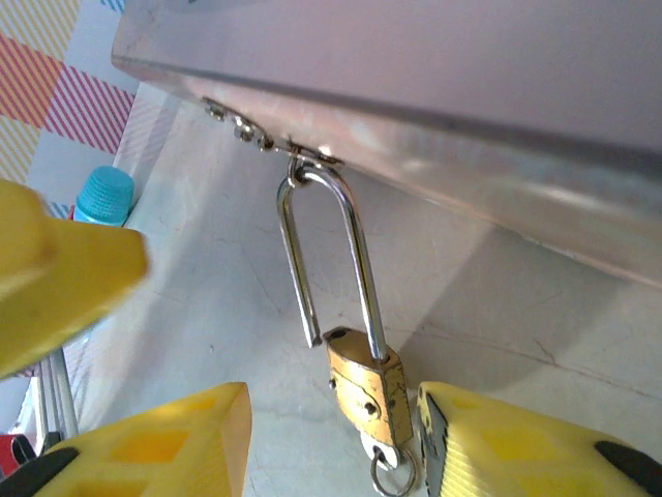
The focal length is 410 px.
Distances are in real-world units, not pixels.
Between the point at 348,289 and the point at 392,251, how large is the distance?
2.4 centimetres

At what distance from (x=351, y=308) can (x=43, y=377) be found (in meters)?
0.55

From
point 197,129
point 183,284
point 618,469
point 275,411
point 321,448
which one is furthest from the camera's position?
point 197,129

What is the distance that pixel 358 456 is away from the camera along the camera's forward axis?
13.6 cm

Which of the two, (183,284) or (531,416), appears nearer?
(531,416)

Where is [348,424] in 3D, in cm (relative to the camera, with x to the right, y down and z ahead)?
(0.8, 6.1, 14.1)

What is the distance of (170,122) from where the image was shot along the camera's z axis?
1.200 ft

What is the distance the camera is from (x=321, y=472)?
5.74 inches

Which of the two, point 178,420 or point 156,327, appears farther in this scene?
point 156,327

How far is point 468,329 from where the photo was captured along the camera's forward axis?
0.385 ft

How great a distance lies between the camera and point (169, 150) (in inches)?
13.82

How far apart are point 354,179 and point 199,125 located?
0.19 meters

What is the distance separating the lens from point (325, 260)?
6.68 inches

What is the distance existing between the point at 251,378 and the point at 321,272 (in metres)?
0.06

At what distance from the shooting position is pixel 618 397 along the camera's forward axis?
0.290ft

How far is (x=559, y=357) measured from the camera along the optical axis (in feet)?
0.32

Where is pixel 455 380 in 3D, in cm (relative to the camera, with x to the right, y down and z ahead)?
(3.7, 3.8, 11.7)

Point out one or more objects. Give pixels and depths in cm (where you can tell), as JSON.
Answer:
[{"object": "long silvery shackle", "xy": [357, 249]}, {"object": "key", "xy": [378, 452], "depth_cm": 12.5}, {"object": "padlock", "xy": [362, 381], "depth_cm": 11.1}]
